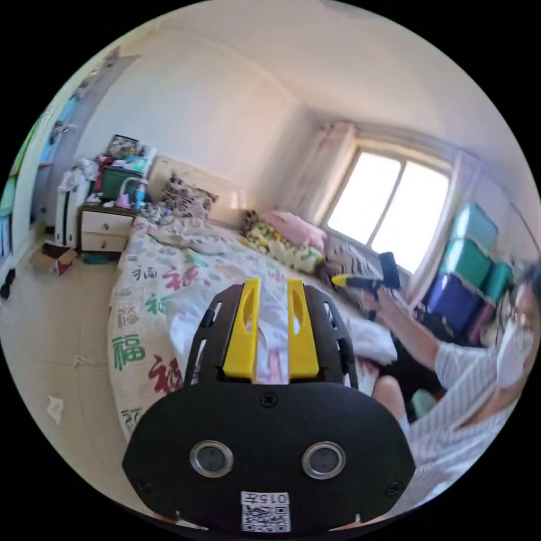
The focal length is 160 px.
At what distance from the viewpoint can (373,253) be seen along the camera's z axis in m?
1.620

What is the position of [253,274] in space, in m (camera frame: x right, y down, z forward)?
(-0.119, -0.009, 0.963)

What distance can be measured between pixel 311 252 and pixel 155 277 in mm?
1357

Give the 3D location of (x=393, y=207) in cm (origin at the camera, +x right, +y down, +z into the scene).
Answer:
(149.5, -85.7, 151.8)

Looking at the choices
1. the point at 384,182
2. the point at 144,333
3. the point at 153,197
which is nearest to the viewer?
the point at 144,333

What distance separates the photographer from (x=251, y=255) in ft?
4.430

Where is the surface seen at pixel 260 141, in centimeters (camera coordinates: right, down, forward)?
(-17.3, -183.9, 170.2)

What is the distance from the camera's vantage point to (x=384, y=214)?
159.1cm

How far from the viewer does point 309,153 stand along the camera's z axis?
1.975 metres

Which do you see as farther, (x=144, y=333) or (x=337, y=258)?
(x=337, y=258)

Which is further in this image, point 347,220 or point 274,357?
point 347,220

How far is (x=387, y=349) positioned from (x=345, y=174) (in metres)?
2.352

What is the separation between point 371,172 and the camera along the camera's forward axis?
168.8 cm

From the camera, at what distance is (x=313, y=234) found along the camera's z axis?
1683 millimetres

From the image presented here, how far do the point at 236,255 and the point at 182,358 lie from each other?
951mm

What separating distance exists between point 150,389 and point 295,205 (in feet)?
7.738

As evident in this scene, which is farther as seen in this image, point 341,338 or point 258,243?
point 258,243

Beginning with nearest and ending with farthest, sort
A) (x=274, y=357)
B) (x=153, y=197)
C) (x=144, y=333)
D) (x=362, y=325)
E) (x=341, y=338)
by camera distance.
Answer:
(x=341, y=338), (x=144, y=333), (x=274, y=357), (x=362, y=325), (x=153, y=197)

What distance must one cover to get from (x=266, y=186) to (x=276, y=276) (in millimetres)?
1722

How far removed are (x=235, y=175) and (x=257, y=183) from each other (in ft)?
1.209

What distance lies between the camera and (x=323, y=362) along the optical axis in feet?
0.207

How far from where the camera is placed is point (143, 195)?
3.390 ft

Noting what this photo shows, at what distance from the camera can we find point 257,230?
1.792 metres
